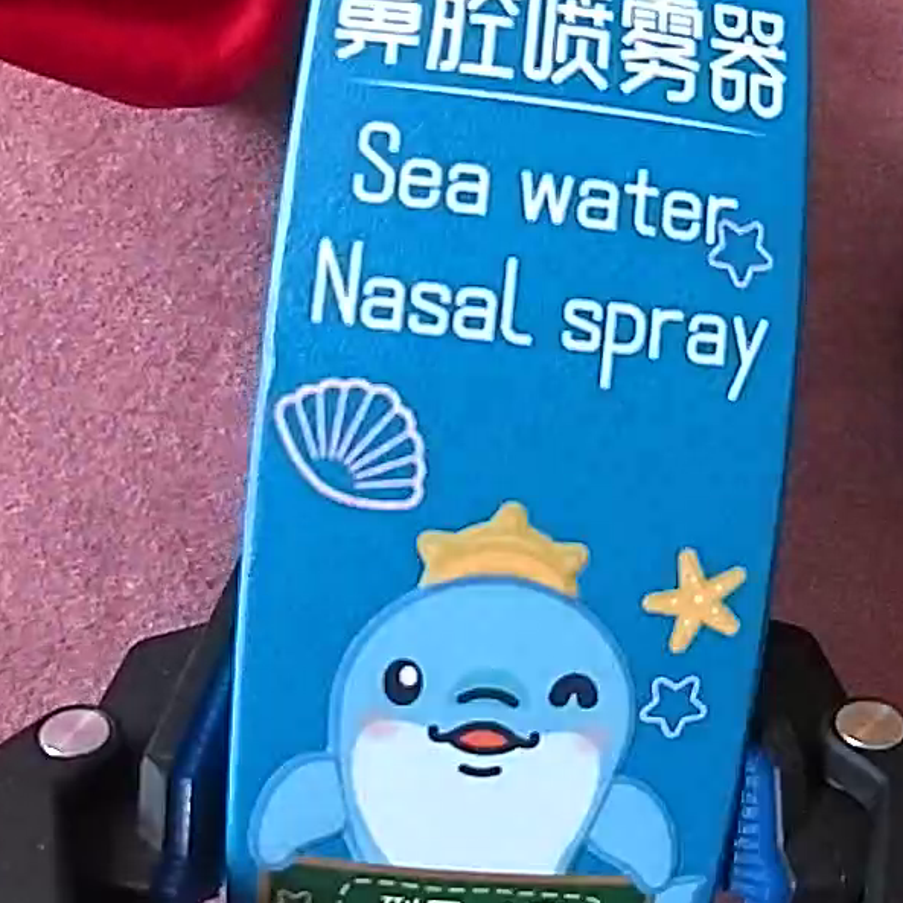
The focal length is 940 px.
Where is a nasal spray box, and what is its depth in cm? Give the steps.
Pixel: (529, 331)
Opposite edges: (255, 434), (780, 490)
Size in pixels = sqrt((780 - 255)^2 + (490 - 434)^2) = 528 px
Physical size: about 4.3 cm
Distance from the camera = focal length * physical size / size in pixels = 940 * 4.3 / 528 = 7.7 cm
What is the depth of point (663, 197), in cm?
7.5
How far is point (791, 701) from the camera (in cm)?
8.2
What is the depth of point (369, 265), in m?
0.074
